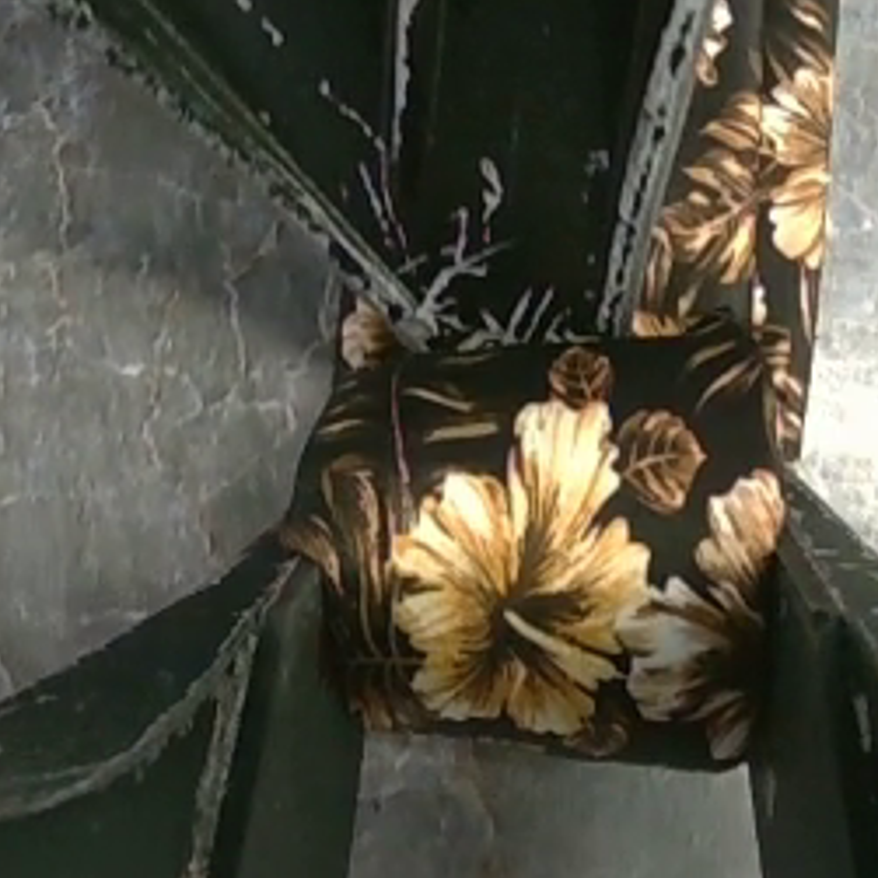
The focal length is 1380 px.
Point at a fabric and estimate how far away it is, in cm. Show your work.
Position in the image: (540, 526)
Endpoints: (288, 542), (774, 542)
Apparent span = 774 - 288 = 486 px
True span ~ 4.2 cm
Distance = focal length * true span / apparent span = 1380 * 4.2 / 486 = 11.9 cm
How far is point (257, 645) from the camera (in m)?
0.094
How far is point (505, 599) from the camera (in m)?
0.119
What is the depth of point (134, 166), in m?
0.161
